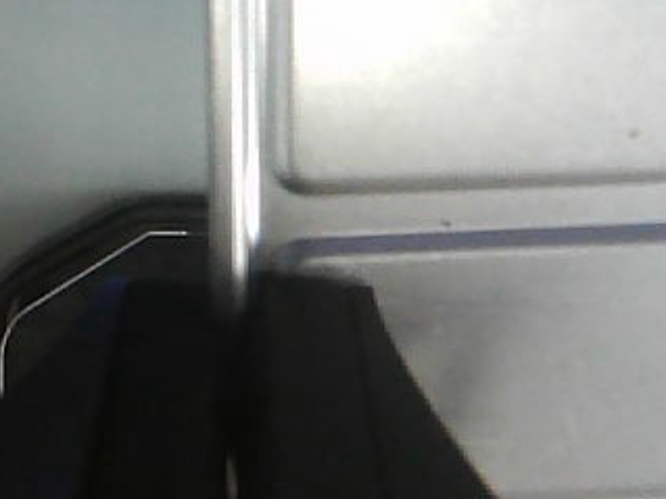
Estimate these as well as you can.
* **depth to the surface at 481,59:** 12.8cm
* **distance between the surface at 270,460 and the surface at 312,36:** 5.6cm
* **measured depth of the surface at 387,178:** 12.8cm
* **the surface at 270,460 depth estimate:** 8.4cm
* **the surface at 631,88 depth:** 13.4cm
